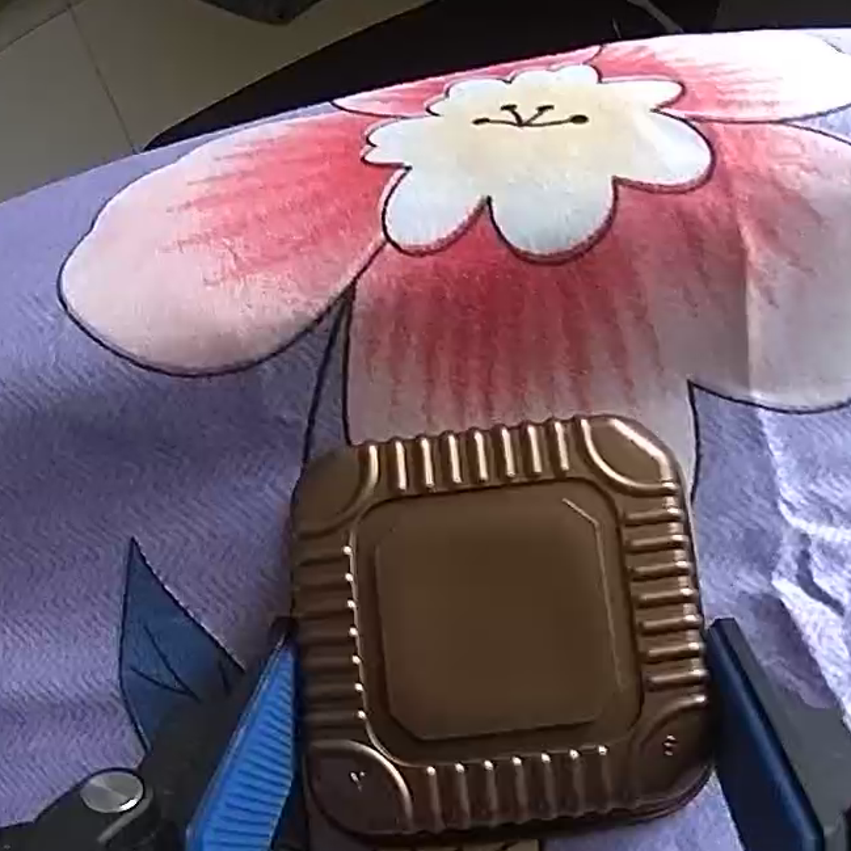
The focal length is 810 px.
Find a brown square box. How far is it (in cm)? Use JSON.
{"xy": [492, 589], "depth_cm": 11.0}
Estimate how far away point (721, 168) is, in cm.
13.8
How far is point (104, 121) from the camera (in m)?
1.114
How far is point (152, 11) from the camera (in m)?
1.203
